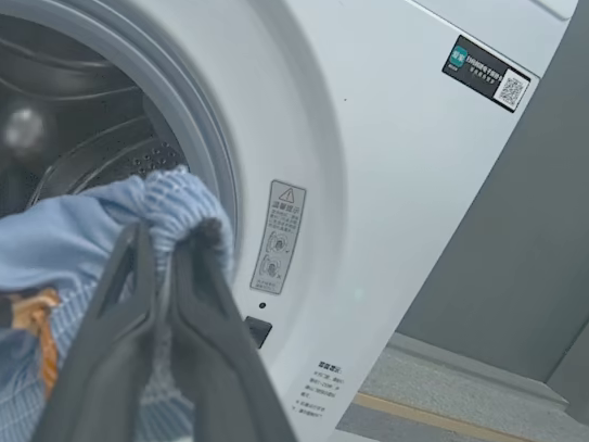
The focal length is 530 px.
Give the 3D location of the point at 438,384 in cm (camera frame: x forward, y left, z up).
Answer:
(157.6, -37.8, -44.0)

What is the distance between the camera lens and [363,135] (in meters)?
0.351

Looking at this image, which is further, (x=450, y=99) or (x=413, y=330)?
(x=413, y=330)

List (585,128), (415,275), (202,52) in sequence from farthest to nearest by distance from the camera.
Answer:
(585,128) → (415,275) → (202,52)

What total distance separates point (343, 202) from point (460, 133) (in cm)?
9.1

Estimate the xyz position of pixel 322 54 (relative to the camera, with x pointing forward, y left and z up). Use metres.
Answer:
(0.319, -0.017, 0.099)

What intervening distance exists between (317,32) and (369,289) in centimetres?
18.5

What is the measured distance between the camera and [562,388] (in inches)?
79.23

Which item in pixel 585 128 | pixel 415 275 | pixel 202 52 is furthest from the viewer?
pixel 585 128

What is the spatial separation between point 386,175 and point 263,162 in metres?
0.082

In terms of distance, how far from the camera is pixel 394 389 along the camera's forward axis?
1409 mm

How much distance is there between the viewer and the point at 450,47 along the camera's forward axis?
1.150 feet

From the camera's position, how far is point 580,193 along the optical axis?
176.5 centimetres

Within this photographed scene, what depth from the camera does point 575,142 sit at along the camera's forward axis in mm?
1687

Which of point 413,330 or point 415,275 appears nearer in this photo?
point 415,275

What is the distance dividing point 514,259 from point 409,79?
1.566 m

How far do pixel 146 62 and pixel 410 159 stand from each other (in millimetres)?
184

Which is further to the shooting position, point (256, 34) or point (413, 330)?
point (413, 330)

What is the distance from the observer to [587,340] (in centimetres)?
198.6

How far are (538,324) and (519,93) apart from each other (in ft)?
5.649

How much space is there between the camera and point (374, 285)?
0.401 m

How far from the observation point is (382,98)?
1.134ft

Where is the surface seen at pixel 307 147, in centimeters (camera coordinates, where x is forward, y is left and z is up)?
(35.3, -0.8, 4.8)
